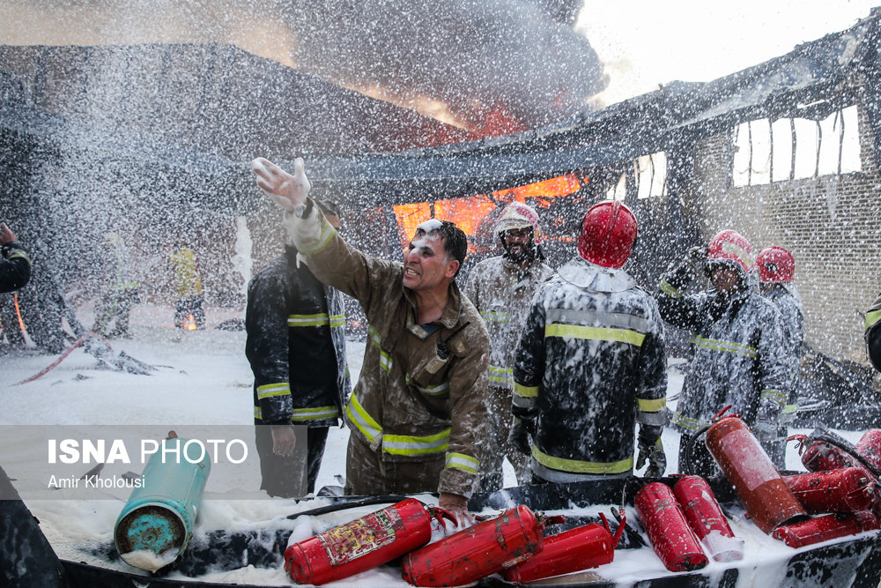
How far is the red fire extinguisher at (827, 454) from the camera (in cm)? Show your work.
Opposite edges: (803, 465), (857, 460)
True size ~ 25.4 cm
Size in the image = sqrt((857 - 803)**2 + (465 - 460)**2) = 54 px
Focal length ~ 480 px
Depth = focal length * true size / size in the image = 480 * 25.4 / 54 = 225.8 cm
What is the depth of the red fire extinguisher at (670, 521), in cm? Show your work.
Opposite edges: (646, 484), (689, 571)
True size ~ 35.6 cm
Size in the image = sqrt((689 - 646)**2 + (571 - 484)**2) = 97 px
Depth = focal length * true size / size in the image = 480 * 35.6 / 97 = 176.2 cm
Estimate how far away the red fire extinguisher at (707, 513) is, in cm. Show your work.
Opposite edges: (683, 475), (735, 560)
True size ~ 38.4 cm
Size in the image = sqrt((735 - 683)**2 + (560 - 475)**2) = 100 px
Depth = focal length * true size / size in the image = 480 * 38.4 / 100 = 184.3 cm
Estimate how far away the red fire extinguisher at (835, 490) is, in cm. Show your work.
Opposite edges: (789, 490), (876, 480)
True size ~ 35.0 cm
Size in the image = sqrt((876 - 789)**2 + (490 - 480)**2) = 88 px
Depth = focal length * true size / size in the image = 480 * 35.0 / 88 = 190.9 cm
